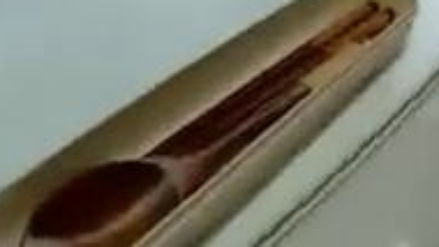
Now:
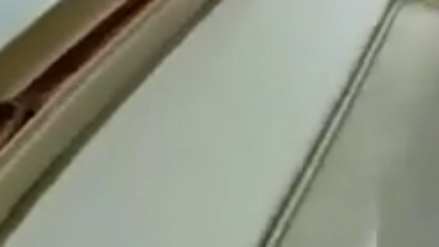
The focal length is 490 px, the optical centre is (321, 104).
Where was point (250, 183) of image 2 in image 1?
out of view
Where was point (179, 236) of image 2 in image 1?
out of view
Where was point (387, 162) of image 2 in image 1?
out of view
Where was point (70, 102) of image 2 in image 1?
[215, 180]
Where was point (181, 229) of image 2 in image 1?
out of view
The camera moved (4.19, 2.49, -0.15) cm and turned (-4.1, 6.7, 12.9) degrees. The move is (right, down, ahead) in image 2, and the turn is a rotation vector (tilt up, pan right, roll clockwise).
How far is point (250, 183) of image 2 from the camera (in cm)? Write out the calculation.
In image 1: out of view, so can't triangulate
Depth ≈ 16.0 cm
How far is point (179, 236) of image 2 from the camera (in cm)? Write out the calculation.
In image 1: out of view, so can't triangulate
Depth ≈ 14.4 cm
